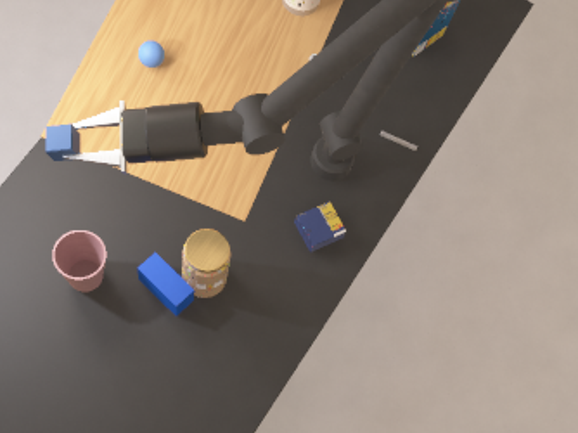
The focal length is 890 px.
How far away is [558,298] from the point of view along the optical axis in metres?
2.16

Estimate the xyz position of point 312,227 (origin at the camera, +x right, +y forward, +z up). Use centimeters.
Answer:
(3.7, 139.6, -1.9)

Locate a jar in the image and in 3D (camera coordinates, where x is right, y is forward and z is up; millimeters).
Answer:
[206,262], at (-116, 1250, -65)

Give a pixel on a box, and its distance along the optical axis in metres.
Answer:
(321,226), 1.399 metres

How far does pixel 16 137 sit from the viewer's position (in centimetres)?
214.6

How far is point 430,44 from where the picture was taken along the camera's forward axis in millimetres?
1584

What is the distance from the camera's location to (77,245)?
1.31 meters

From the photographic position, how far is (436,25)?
1524mm

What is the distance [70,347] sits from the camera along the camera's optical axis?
130.3 cm

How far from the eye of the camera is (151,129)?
110.3cm

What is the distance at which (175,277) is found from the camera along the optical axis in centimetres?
131.1

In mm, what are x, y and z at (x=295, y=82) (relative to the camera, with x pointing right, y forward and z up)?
(7, 1094, 160)
